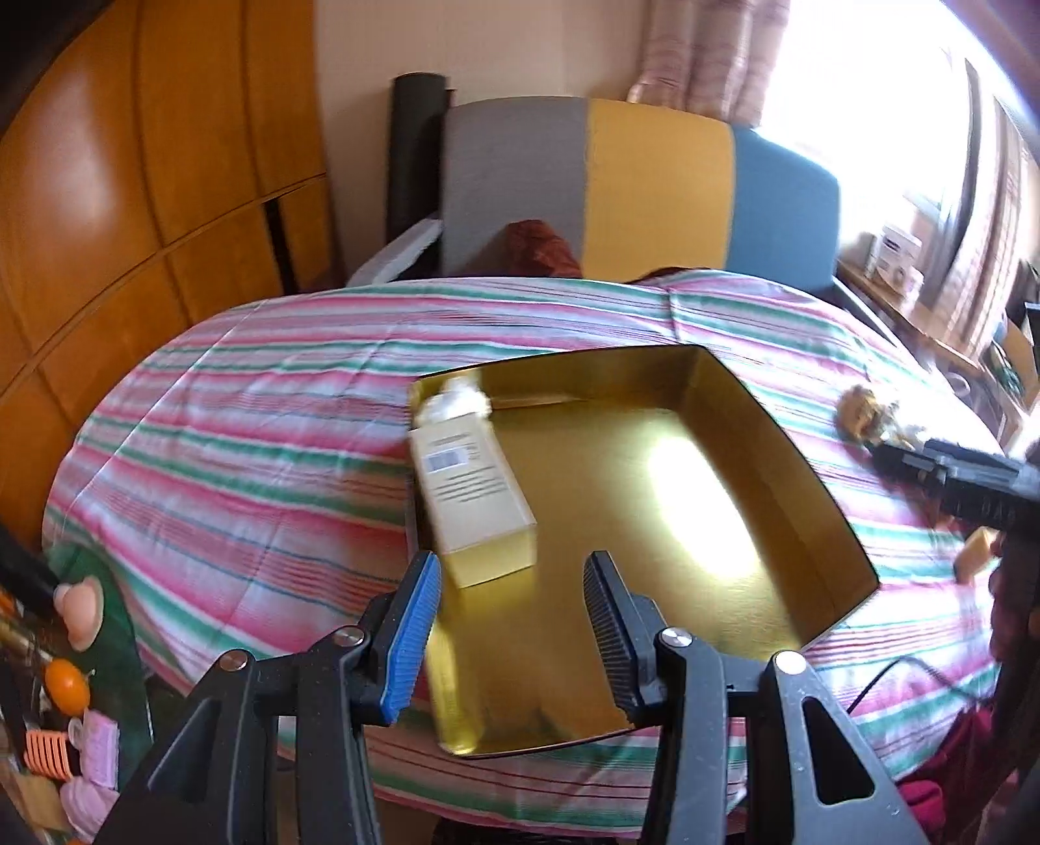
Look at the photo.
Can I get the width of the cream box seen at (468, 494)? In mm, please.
53 millimeters
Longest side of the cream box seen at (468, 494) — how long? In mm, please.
108 millimeters
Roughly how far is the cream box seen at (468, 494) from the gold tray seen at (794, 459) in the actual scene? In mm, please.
240 millimeters
